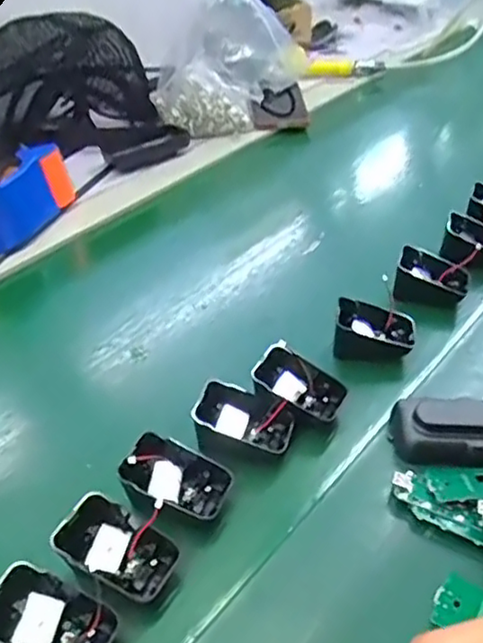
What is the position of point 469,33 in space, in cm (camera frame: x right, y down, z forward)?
(40.8, -51.0, 117.7)

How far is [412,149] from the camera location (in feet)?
3.83

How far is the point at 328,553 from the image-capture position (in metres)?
0.38

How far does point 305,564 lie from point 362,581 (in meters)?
0.04

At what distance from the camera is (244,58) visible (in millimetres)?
865

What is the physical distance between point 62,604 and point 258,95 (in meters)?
0.70

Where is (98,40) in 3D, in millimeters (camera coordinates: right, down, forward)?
(-182, -357, 875)

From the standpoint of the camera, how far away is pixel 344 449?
0.47 m

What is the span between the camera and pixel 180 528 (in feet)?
1.38

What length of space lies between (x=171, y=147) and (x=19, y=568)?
606 millimetres

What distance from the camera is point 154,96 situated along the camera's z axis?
0.93 m

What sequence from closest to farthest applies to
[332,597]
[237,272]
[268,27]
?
[332,597] < [237,272] < [268,27]

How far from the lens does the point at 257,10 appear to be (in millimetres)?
830

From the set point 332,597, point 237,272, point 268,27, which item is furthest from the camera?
point 268,27

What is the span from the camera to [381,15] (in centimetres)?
134.7

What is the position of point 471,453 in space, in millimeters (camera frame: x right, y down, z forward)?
(157, 90, 426)

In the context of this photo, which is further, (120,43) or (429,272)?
(120,43)

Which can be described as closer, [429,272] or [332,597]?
[332,597]

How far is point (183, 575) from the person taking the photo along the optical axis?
0.40 meters

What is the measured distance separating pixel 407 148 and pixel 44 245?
29.34 inches

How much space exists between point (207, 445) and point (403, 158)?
88.4 cm

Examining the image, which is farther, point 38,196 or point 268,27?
point 268,27

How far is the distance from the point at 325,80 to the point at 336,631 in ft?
2.99
